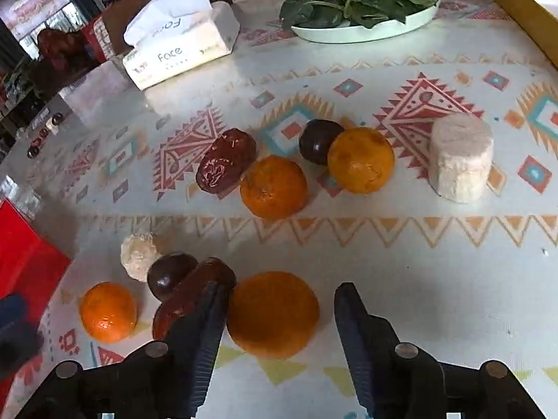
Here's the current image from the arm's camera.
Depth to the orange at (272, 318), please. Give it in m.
approximately 0.108 m
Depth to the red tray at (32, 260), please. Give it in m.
approximately 0.188 m
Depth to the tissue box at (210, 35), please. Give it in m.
approximately 0.314 m
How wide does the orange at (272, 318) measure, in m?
approximately 0.035 m
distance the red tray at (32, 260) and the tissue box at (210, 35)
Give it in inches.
approximately 11.6 in
